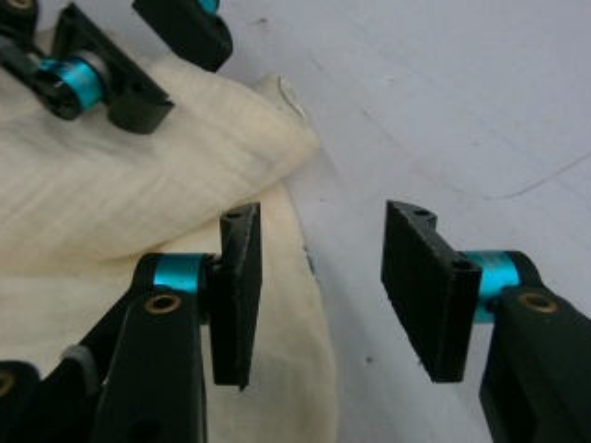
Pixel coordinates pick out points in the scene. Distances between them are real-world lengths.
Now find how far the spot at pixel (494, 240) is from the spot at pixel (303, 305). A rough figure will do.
It's about 7 cm.
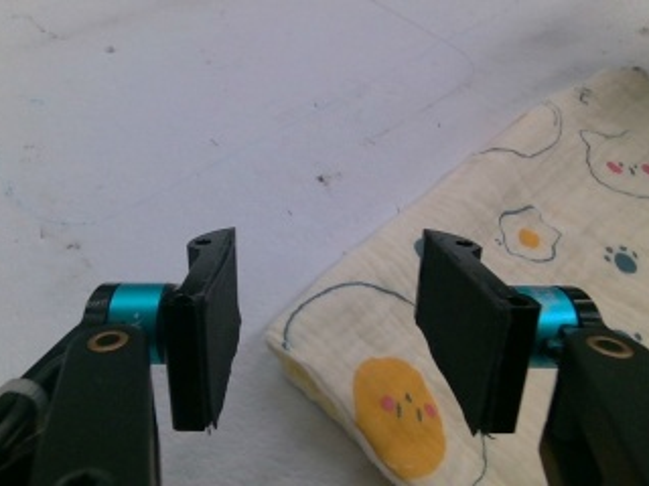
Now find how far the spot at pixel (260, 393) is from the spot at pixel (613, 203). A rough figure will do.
It's about 21 cm.
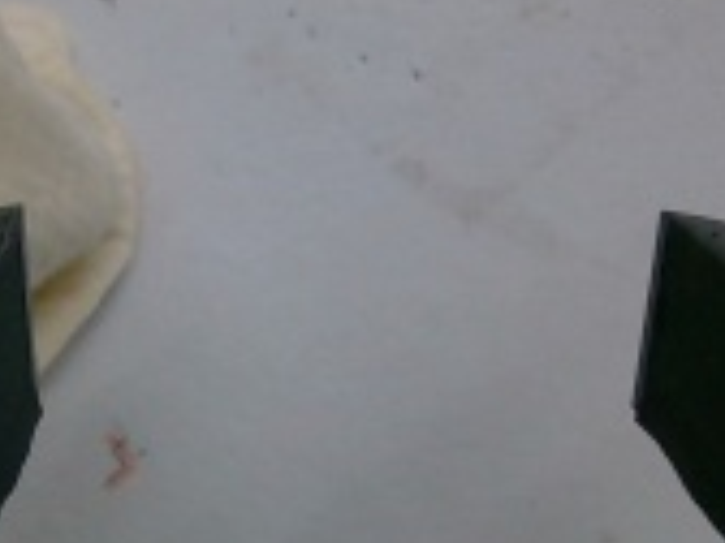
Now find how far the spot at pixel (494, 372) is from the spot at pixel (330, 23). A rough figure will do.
It's about 11 cm.
